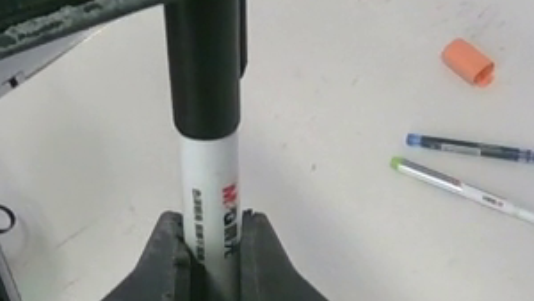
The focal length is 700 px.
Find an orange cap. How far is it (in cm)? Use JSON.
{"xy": [463, 57], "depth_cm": 57.1}
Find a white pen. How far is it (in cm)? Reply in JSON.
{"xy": [415, 171], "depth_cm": 54.5}
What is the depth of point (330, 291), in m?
0.520
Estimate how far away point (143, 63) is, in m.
0.703
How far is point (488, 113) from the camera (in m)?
0.557
